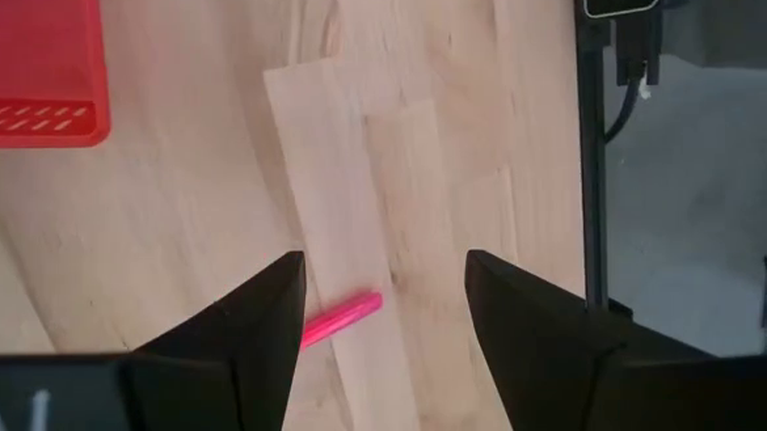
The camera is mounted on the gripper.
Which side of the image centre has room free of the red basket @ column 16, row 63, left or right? right
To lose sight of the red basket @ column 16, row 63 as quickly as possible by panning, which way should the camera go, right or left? right
